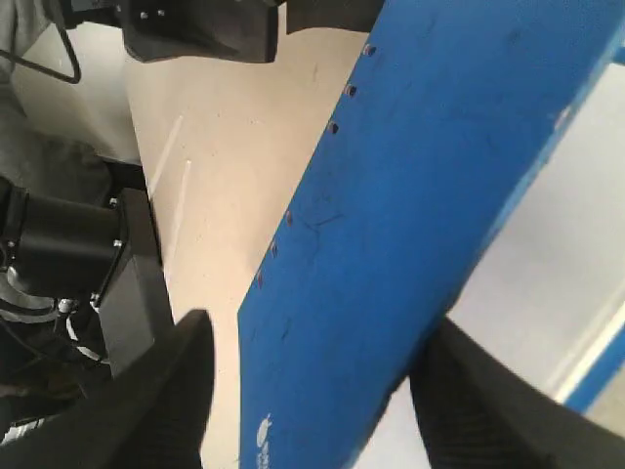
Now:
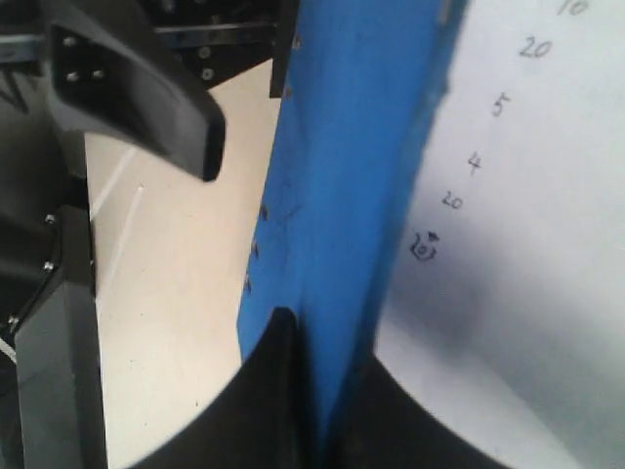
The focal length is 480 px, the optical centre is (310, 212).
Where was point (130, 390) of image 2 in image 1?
hidden
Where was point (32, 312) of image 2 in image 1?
[110, 285]
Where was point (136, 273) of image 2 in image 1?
[194, 240]
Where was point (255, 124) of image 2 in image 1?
[284, 80]
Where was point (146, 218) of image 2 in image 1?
[197, 188]
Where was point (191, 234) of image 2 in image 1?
[238, 196]
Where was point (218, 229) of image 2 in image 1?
[261, 187]
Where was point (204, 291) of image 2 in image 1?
[256, 247]
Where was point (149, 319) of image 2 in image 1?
[212, 280]
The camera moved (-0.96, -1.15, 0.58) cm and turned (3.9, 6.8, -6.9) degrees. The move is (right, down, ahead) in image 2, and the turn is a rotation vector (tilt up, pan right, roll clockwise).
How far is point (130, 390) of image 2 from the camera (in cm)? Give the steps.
Match in image 1: hidden, so can't triangulate
Estimated depth ≈ 32.4 cm
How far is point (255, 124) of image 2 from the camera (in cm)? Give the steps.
Match in image 1: (284, 80)
Lens distortion: small
With the camera's turn undone = (284, 80) rotated by (-3.9, -6.8, 6.9) degrees = (241, 108)
Parallax in y = 108 − 124 = -16 px
Pixels from centre = 108 − 212 = -104 px
Depth = (focal length × move down − pixels from centre × move ahead) ÷ parallax = (480 × (-1.15) − (-104) × 0.58) ÷ (-16) = (-552 − (-60.32)) ÷ (-16) = -491.68 ÷ (-16) = 30.7 cm
